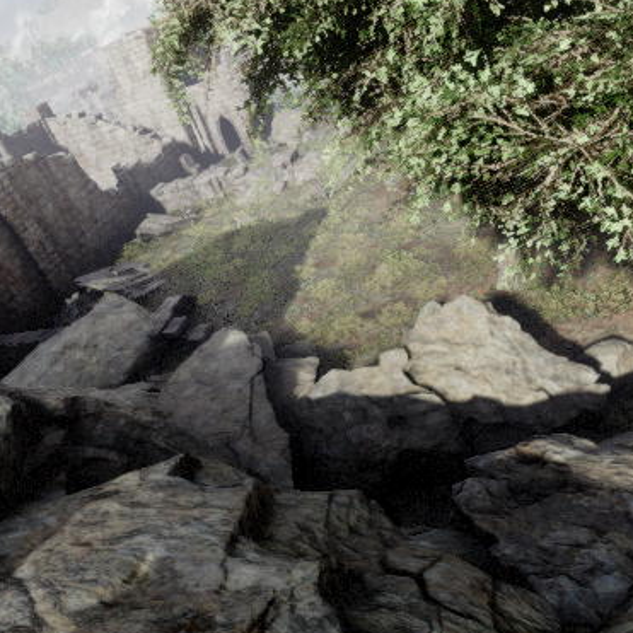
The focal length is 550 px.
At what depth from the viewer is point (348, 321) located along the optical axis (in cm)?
1550

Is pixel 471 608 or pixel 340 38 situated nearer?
pixel 471 608

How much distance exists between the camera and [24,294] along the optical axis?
24568 mm

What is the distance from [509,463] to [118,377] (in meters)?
13.8

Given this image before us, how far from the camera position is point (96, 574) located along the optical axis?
405cm

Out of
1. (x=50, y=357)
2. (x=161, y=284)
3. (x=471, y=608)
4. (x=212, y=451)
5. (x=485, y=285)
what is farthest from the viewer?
(x=161, y=284)

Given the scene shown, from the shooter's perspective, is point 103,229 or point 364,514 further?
point 103,229

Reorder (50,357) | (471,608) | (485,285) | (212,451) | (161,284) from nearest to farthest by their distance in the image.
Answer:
1. (471,608)
2. (212,451)
3. (485,285)
4. (50,357)
5. (161,284)

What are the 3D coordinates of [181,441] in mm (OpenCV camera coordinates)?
(-2315, 2106, 9041)

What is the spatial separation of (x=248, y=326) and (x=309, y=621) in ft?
48.2

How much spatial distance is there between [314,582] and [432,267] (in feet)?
44.7

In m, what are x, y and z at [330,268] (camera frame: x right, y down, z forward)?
(0.37, -1.65, 18.91)

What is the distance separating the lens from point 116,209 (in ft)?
101

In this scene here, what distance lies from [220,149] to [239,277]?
23220mm

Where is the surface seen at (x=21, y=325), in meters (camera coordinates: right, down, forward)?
(-13.93, 0.39, 24.31)

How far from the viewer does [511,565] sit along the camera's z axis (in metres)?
4.63

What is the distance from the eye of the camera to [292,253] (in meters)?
21.0

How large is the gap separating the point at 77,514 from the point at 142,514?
1.05 meters

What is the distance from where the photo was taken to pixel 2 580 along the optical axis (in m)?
4.53

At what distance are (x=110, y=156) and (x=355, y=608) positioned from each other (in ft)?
129

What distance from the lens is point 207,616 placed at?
11.0ft

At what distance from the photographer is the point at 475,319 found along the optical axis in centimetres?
1023

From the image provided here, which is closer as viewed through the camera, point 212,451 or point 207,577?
point 207,577
